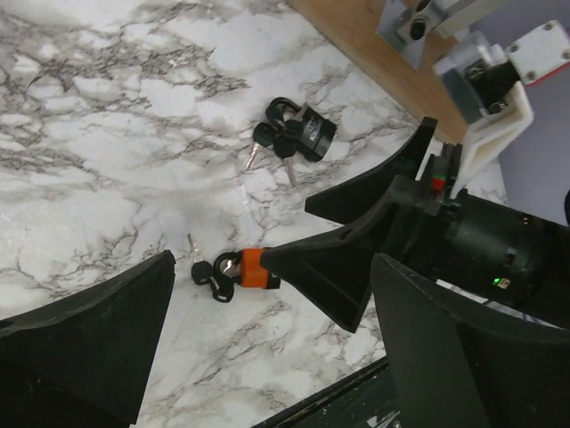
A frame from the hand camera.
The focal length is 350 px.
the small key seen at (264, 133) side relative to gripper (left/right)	left
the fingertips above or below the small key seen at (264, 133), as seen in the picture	below
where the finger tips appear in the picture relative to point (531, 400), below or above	above
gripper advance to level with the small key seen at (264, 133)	26.2cm
